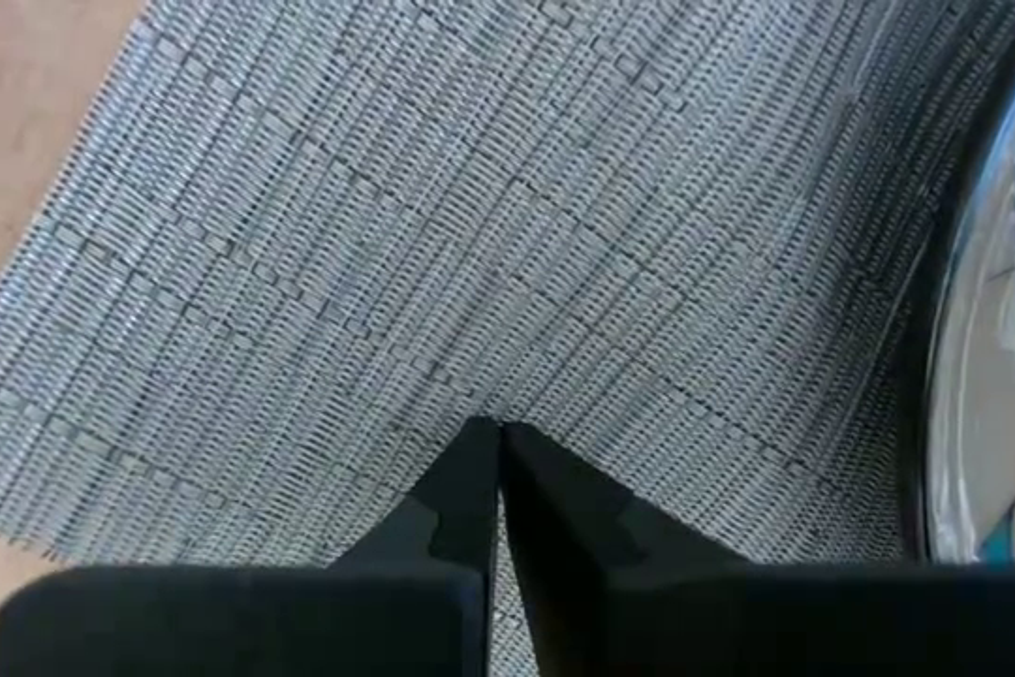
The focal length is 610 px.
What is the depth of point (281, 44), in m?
0.080
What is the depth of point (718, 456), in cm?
10.7
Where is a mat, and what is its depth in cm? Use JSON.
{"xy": [465, 224], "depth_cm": 9.0}
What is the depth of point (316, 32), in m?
0.081
